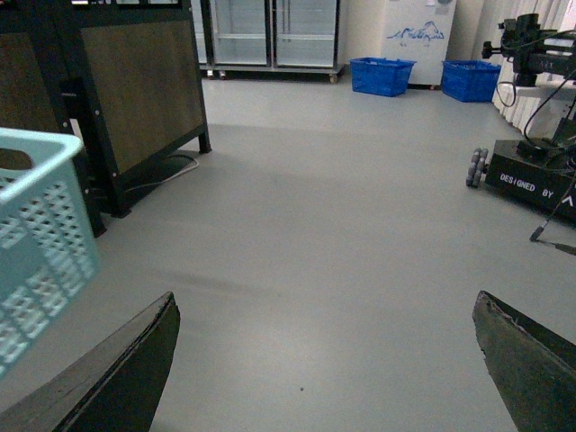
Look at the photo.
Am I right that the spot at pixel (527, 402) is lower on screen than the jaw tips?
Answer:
Yes.
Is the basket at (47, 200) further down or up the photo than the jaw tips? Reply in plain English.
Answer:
The basket at (47, 200) is further up in the photo.
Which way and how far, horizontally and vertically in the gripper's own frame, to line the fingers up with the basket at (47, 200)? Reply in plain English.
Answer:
The gripper should go 0.263 meters left and 0.100 meters down.
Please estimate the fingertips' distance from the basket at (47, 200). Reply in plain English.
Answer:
The basket at (47, 200) is 0.382 meters away.
